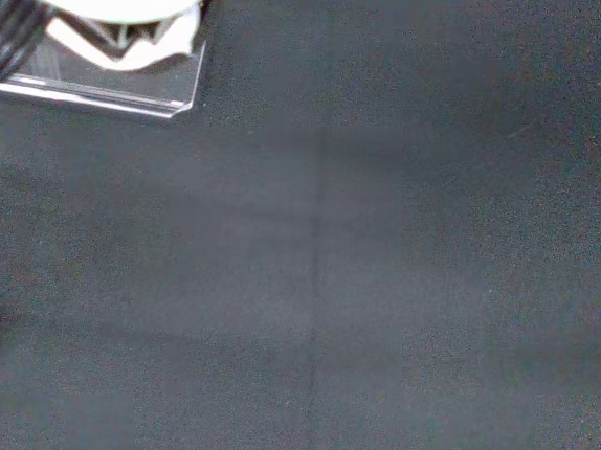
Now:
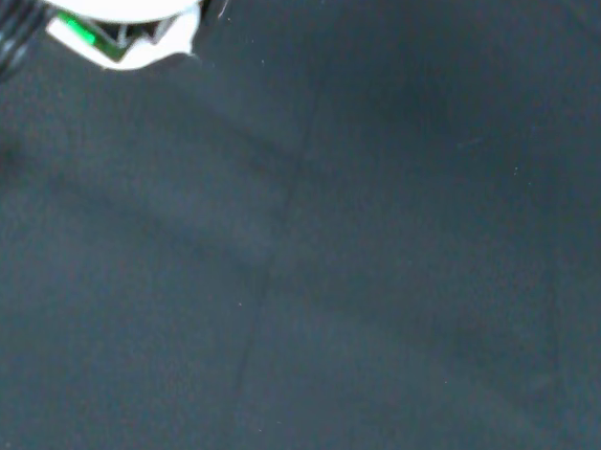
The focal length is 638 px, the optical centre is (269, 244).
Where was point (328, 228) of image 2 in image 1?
[373, 282]
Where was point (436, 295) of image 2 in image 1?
[535, 318]
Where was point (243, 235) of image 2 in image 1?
[273, 323]
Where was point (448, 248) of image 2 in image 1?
[534, 257]
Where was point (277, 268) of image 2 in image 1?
[323, 347]
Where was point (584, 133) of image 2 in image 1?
out of view
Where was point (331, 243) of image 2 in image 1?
[382, 298]
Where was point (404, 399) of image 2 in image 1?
out of view
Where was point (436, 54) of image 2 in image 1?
[450, 54]
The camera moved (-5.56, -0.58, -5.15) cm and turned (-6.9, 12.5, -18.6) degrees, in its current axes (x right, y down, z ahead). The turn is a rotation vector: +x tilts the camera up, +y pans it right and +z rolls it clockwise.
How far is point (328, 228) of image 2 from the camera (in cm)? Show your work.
Same point in image 1: (373, 282)
Lens distortion: small
Corrected for the turn = (373, 282) rotated by (6.9, -12.5, 18.6) degrees = (230, 215)
Parallax in x = 230 - 328 = -98 px
Pixels from centre = 230 - 269 = -39 px
Depth = (focal length * move right - pixels from centre * move ahead) / parallax = (638 * (-5.56) - (-39) * (-5.15)) / (-98) = (-3547.28 - 200.85) / (-98) = -3748.13 / (-98) = 38.2 cm
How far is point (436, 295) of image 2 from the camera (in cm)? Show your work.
Same point in image 1: (535, 318)
Lens distortion: small
Corrected for the turn = (535, 318) rotated by (6.9, -12.5, 18.6) degrees = (361, 293)
Parallax in x = 361 - 436 = -75 px
Pixels from centre = 361 - 269 = 92 px
Depth = (focal length * move right - pixels from centre * move ahead) / parallax = (638 * (-5.56) - 92 * (-5.15)) / (-75) = (-3547.28 - (-473.8)) / (-75) = -3073.48 / (-75) = 41.0 cm
